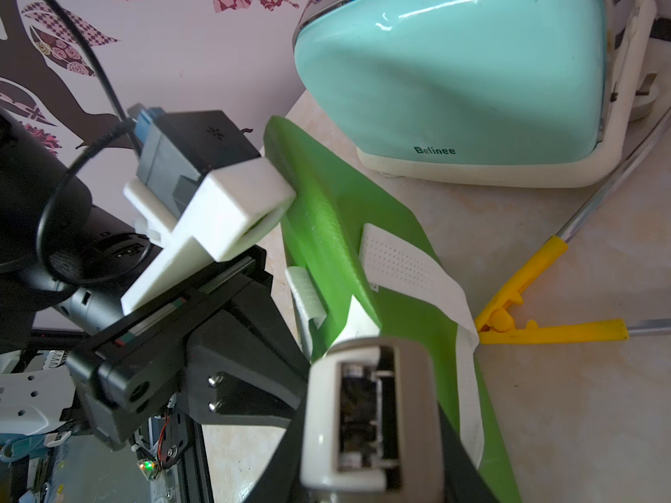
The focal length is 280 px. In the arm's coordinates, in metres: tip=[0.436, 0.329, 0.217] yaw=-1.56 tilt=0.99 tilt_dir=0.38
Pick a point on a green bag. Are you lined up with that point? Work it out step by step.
Green bag: at (305, 164)
Where the gripper would land if lowered vertically: (372, 404)
Gap right in the picture ≈ -0.020 m
Gap up in the picture ≈ 0.085 m
Picture right, in the arm's axes = (cos(yaw), sin(yaw)) = (cos(-1.56), sin(-1.56)) = (0.011, -1.000)
Picture up, in the arm's axes = (-sin(yaw), cos(yaw)) = (1.000, 0.011)
Move = gap right · picture right + gap up · picture up = -0.020 · (0.011, -1.000) + 0.085 · (1.000, 0.011) = (0.085, 0.021) m
Target = tip + move = (0.436, 0.329) + (0.085, 0.021) = (0.521, 0.350) m
Distance to move = √(0.085² + 0.021²) = 0.088 m
Lined up (within 0.02 m)? 0.088 ≥ 0.02, so no
